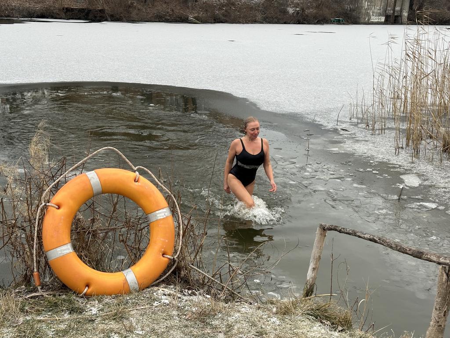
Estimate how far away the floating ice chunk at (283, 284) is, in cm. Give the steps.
Edge pixels: (274, 284), (291, 284)
Real size ≈ 15.0 cm
Apparent size = 291 − 274 = 17 px
Focal length ≈ 460 px
Distance from the camera = focal length × real size ÷ apparent size = 460 × 15.0 ÷ 17 = 405.9 cm
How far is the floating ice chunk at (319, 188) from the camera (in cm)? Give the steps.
Edge pixels: (309, 187), (326, 188)
Real size ≈ 21.3 cm
Apparent size = √((326 − 309)² + (188 − 187)²) = 17 px
Distance from the camera = focal length × real size ÷ apparent size = 460 × 21.3 ÷ 17 = 576.4 cm
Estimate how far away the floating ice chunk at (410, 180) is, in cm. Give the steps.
Edge pixels: (399, 176), (420, 182)
Real size ≈ 29.9 cm
Apparent size = √((420 − 399)² + (182 − 176)²) = 22 px
Distance from the camera = focal length × real size ÷ apparent size = 460 × 29.9 ÷ 22 = 625.2 cm
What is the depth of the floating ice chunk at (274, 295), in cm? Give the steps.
Edge pixels: (267, 294), (280, 297)
Real size ≈ 11.3 cm
Apparent size = √((280 − 267)² + (297 − 294)²) = 13 px
Distance from the camera = focal length × real size ÷ apparent size = 460 × 11.3 ÷ 13 = 399.8 cm
